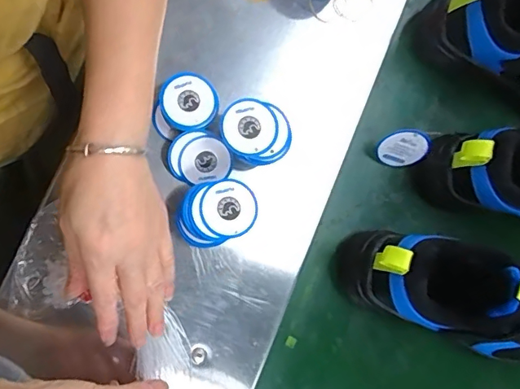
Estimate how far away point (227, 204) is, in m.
0.393
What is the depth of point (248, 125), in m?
0.403
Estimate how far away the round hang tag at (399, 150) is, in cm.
47.3
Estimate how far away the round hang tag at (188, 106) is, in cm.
42.3
